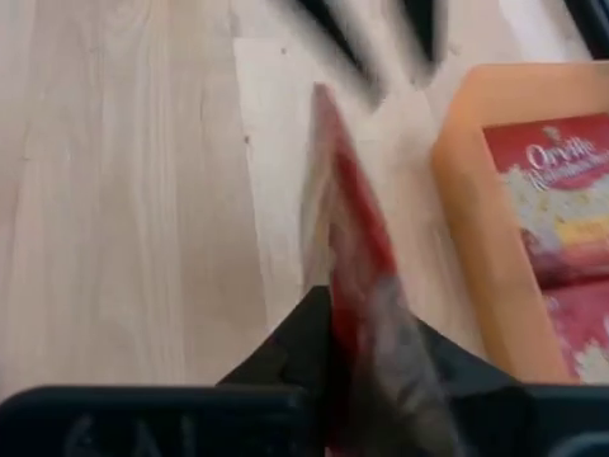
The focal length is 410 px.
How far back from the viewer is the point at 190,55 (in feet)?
0.988

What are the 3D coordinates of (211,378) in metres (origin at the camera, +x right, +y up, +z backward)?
(-0.052, -0.083, -0.225)

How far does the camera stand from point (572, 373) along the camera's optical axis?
0.737ft

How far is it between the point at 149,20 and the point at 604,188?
1.123 feet

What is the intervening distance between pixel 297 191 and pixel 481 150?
4.48 inches

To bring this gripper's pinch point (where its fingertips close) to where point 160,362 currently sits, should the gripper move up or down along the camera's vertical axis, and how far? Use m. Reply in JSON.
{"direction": "down", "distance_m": 0.055}

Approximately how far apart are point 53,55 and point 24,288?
168 millimetres

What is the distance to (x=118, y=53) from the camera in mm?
293

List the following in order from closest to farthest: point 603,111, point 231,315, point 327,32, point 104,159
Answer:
1. point 327,32
2. point 231,315
3. point 104,159
4. point 603,111

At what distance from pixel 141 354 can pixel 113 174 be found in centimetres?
11.5

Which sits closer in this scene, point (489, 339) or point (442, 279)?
point (489, 339)

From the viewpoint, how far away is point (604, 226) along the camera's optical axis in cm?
25.7

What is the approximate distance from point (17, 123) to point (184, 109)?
0.354ft

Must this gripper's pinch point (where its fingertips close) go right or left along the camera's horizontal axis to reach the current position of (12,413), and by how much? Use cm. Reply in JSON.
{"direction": "left", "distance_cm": 3.4}

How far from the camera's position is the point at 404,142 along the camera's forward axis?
11.72 inches

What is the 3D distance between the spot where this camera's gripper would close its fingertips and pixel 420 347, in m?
0.042

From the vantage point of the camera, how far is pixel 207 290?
242mm

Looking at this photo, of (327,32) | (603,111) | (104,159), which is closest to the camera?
(327,32)

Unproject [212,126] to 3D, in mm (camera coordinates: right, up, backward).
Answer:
(-64, 70, -282)

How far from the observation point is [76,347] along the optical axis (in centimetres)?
22.1

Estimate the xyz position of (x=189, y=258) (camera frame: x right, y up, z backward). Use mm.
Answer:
(-70, -18, -247)

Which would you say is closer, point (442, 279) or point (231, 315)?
point (231, 315)

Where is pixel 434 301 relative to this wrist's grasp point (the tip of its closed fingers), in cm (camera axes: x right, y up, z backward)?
(7.3, -2.7, -14.8)

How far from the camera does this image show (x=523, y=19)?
361mm

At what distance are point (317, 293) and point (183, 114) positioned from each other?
0.225m

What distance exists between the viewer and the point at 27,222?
0.241 meters

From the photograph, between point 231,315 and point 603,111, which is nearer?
point 231,315
